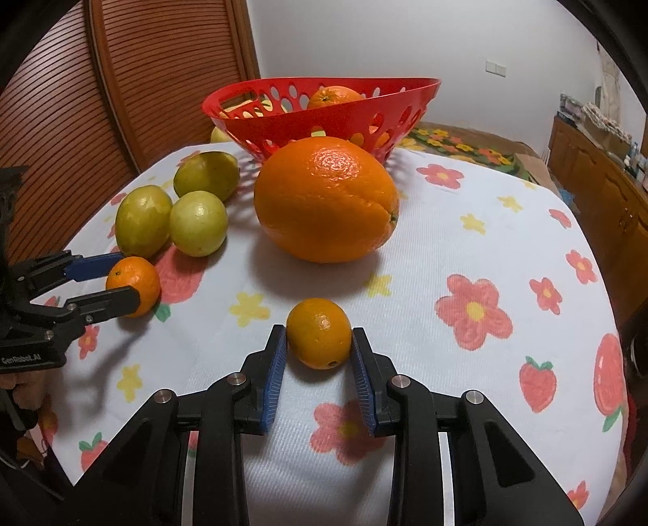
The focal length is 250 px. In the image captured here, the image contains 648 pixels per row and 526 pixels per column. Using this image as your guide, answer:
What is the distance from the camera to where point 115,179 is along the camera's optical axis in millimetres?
598

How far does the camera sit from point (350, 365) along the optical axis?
0.121 meters

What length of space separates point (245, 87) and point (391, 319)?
322mm

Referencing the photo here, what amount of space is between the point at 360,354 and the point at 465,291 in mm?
93

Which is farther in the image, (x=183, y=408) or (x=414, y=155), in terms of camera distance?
(x=414, y=155)

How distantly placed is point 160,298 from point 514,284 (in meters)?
0.263

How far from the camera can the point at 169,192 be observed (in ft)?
0.921

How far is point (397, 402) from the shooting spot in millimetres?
71

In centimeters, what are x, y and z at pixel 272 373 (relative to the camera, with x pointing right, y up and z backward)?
(-1.6, -3.9, -8.5)

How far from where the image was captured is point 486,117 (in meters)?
1.376

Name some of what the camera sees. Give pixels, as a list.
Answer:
- louvred wooden door (122, 80)

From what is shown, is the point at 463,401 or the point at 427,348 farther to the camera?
the point at 427,348

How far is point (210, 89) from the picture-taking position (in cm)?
80.5

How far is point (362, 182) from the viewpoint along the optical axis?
116mm

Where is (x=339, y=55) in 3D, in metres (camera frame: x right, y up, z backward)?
(0.178, 1.679, -1.424)

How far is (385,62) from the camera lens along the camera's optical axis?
137.0 centimetres

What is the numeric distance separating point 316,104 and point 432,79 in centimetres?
12.9

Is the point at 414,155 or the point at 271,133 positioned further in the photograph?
the point at 414,155
